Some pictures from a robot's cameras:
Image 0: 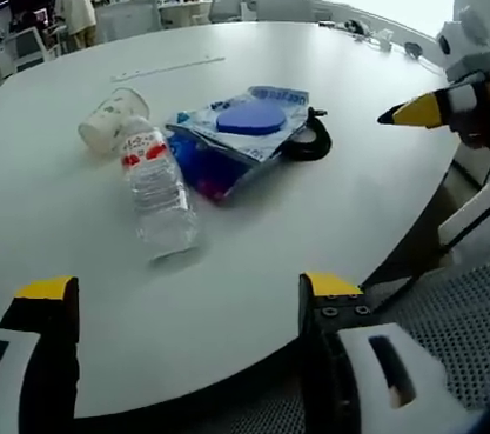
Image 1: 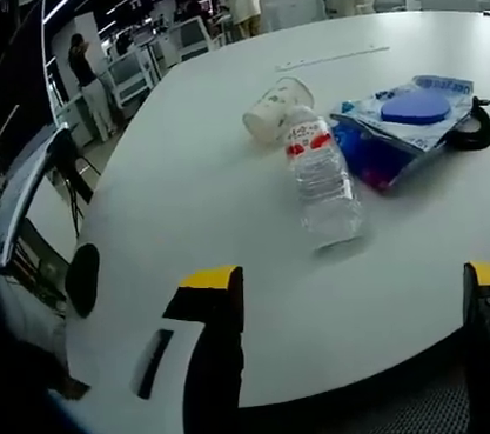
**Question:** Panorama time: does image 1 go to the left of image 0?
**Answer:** yes

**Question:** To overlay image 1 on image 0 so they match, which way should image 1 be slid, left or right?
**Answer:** left

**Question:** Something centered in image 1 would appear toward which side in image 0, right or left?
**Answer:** left

